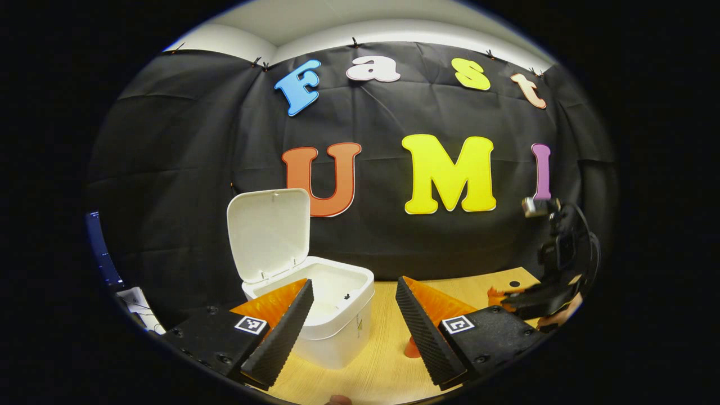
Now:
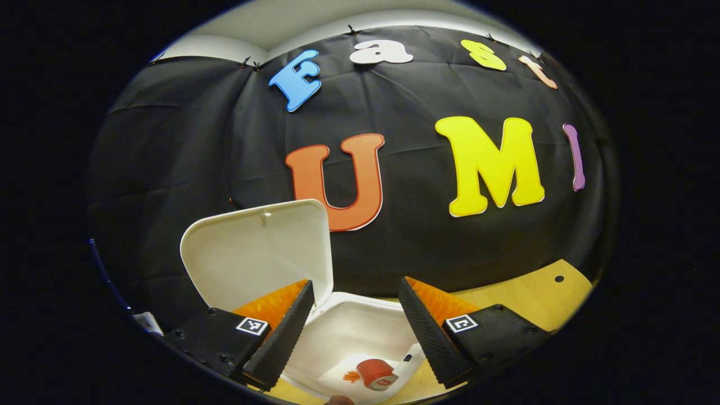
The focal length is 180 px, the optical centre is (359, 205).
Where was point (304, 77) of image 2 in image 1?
[305, 86]
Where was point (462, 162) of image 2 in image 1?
[419, 172]
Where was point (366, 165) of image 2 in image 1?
[345, 167]
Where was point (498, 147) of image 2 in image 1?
[454, 162]
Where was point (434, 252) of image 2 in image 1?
[390, 240]
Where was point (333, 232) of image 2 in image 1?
[313, 216]
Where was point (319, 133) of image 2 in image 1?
[311, 137]
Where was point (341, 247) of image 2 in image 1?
[317, 229]
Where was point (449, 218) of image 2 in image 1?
[404, 214]
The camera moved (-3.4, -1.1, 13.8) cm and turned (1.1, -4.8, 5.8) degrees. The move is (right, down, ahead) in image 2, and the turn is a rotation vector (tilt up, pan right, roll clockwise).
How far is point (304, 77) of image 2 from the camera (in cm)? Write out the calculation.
In image 1: (305, 86)
Lens distortion: too large to triangulate
Depth: about 49.9 cm
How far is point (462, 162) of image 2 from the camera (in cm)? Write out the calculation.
In image 1: (419, 172)
Lens distortion: too large to triangulate
Depth: about 38.9 cm
